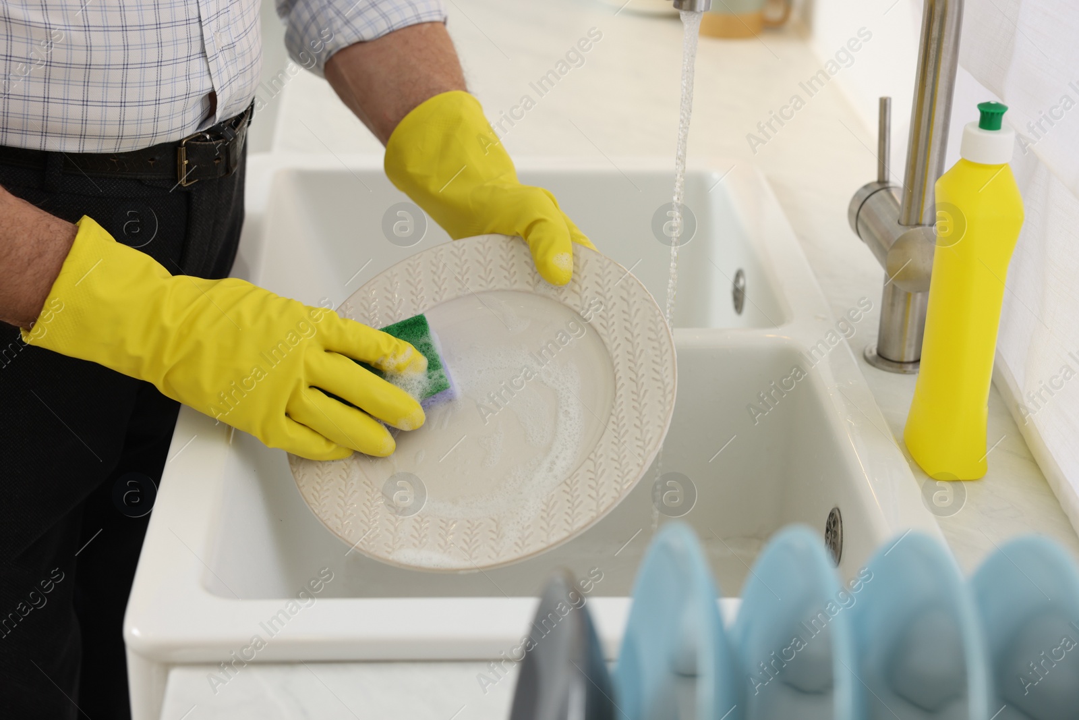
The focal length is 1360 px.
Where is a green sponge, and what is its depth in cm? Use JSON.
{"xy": [429, 351], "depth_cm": 94.8}
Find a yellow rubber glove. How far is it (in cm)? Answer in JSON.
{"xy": [230, 350], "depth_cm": 91.9}
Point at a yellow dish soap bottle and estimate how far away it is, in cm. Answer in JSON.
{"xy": [965, 303], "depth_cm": 87.2}
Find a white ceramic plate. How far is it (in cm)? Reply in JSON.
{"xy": [506, 410], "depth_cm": 95.3}
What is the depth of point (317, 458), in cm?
91.3
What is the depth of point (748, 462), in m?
1.10
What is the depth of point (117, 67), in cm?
93.2
